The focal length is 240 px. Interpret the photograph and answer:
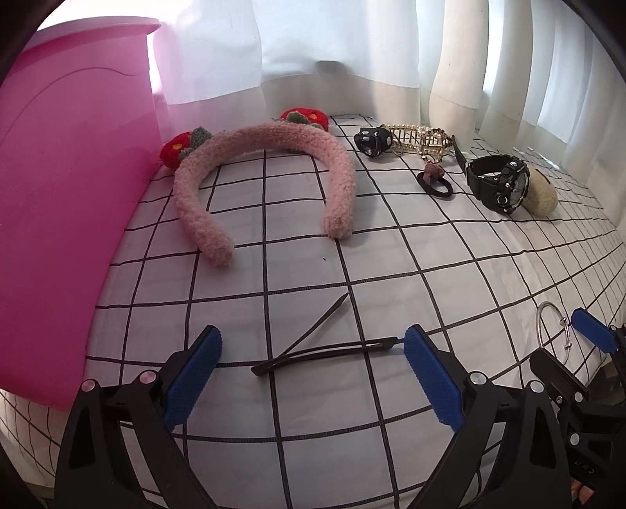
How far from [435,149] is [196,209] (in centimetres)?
23.6

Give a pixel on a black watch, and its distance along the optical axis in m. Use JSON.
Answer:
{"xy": [497, 184], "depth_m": 0.156}

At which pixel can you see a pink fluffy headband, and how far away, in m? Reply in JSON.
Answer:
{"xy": [274, 133], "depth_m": 0.208}

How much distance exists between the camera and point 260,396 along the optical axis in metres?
0.097

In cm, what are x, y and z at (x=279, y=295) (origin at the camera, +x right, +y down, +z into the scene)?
(-1.9, 1.8, 13.0)

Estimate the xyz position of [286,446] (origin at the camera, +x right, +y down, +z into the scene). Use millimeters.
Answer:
(-12, 81, 83)

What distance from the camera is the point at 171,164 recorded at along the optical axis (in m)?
0.193

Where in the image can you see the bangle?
(542,325)

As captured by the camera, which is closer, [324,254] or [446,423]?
[446,423]

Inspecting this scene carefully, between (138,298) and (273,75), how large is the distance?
11.87 inches

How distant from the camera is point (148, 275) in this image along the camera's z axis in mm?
138

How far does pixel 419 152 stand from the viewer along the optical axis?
0.718 feet

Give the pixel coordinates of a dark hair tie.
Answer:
(434, 184)

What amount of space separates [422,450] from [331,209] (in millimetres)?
144

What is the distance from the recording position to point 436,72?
217 mm

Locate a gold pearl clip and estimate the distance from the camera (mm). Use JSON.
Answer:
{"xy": [419, 137], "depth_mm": 222}

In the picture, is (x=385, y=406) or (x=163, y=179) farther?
(x=163, y=179)

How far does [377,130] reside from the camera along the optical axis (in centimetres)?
21.2

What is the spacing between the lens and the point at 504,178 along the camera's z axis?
0.151 m

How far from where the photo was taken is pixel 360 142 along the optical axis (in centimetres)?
20.2

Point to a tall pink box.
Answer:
(59,196)

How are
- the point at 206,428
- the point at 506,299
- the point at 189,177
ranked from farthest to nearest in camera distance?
the point at 189,177
the point at 506,299
the point at 206,428

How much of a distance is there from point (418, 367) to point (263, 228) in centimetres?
12.8
